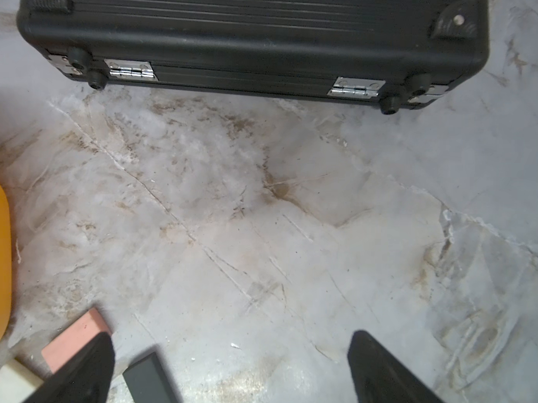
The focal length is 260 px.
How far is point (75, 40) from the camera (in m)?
0.166
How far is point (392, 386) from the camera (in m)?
0.071
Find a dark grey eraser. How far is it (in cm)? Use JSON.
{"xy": [152, 390], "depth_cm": 18.8}
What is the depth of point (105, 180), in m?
0.215
